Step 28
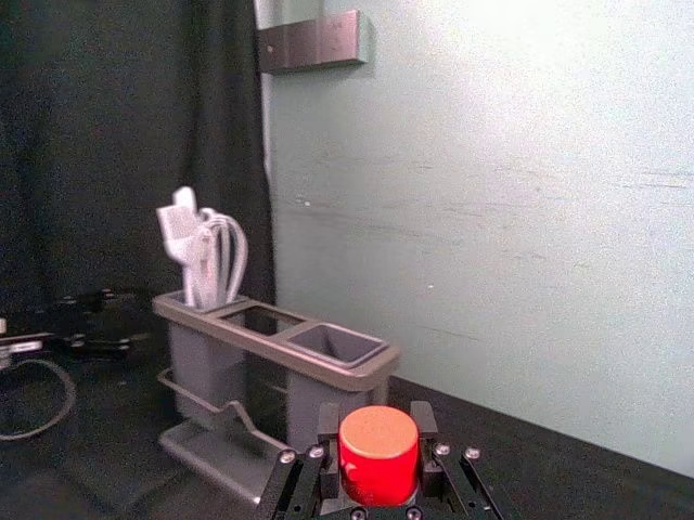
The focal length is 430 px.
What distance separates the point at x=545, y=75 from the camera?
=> approximately 67.8 cm
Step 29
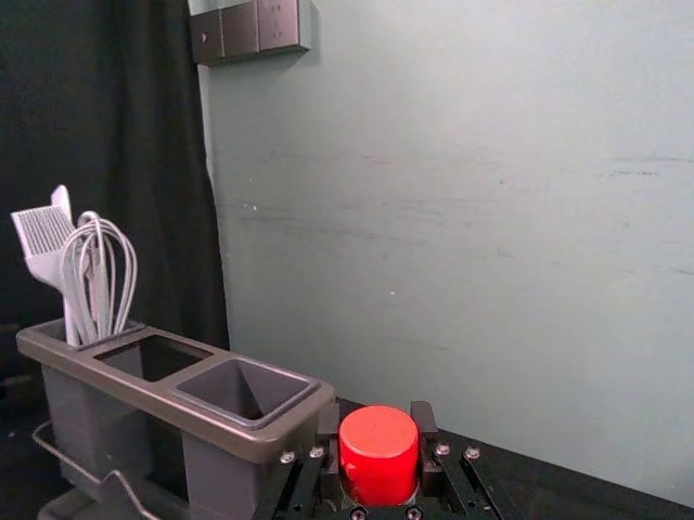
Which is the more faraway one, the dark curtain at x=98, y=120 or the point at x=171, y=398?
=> the dark curtain at x=98, y=120
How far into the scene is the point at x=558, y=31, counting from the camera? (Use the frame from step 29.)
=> approximately 57.8 cm
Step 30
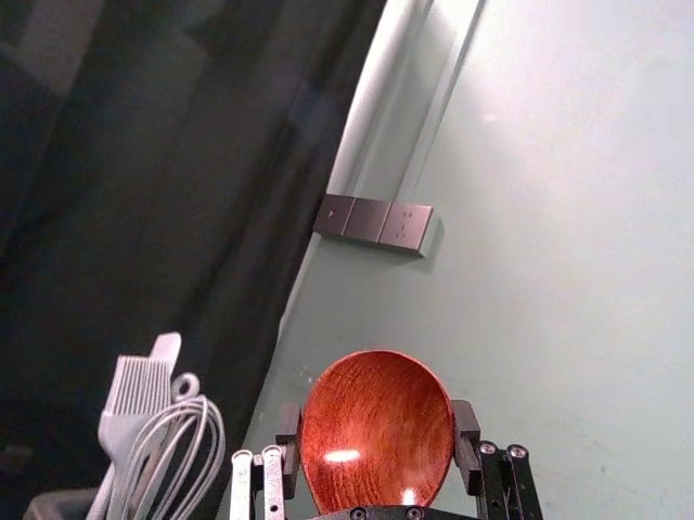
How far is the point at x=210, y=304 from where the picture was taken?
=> approximately 84.3 cm
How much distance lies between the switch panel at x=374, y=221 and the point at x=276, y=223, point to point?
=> approximately 21.2 cm
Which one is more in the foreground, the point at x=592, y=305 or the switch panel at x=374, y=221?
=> the point at x=592, y=305
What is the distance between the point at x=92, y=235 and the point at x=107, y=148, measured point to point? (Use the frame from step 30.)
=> approximately 14.4 cm
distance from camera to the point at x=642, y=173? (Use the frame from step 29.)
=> approximately 56.6 cm
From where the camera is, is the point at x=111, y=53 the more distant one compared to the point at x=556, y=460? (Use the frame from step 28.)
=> yes
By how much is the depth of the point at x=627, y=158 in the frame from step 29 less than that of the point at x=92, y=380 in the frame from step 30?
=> 15.7 cm
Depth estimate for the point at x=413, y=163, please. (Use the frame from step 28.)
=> approximately 83.6 cm
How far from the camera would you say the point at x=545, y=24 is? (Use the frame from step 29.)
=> approximately 58.5 cm
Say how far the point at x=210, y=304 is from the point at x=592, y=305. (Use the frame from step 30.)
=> approximately 66.6 cm
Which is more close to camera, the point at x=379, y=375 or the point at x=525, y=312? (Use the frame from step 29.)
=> the point at x=525, y=312
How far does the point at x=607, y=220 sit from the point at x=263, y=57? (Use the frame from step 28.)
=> approximately 75.3 cm
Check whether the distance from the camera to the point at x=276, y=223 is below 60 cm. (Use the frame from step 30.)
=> no
